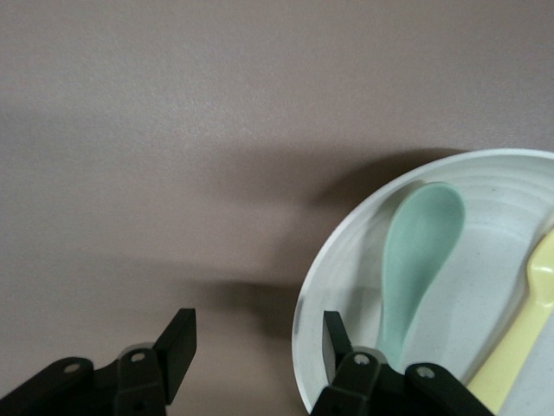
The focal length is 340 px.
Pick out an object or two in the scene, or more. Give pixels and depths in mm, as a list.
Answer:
- fork (528, 329): 189 mm
- spoon (420, 251): 177 mm
- plate (502, 199): 181 mm

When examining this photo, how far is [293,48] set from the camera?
170 millimetres

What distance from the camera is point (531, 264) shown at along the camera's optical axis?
18.4 centimetres

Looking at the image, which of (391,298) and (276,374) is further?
(276,374)

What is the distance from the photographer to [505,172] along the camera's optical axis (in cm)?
17.6

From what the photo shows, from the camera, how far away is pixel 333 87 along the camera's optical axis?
17.3 cm

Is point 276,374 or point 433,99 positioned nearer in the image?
point 433,99

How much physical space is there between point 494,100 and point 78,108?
0.219m

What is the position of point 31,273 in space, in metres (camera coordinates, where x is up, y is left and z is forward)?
(-0.036, 0.144, 0.192)

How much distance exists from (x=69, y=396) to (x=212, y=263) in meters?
0.099

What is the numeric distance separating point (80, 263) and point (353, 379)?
164 millimetres

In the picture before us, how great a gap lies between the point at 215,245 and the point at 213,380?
85mm

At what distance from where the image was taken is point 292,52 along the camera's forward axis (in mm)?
170

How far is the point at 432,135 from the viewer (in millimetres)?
178

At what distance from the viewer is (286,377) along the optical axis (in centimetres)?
20.4

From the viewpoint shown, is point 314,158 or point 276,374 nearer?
point 314,158

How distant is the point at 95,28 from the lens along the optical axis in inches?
6.63

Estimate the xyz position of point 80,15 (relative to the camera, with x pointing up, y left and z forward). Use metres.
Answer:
(0.099, 0.100, 0.167)
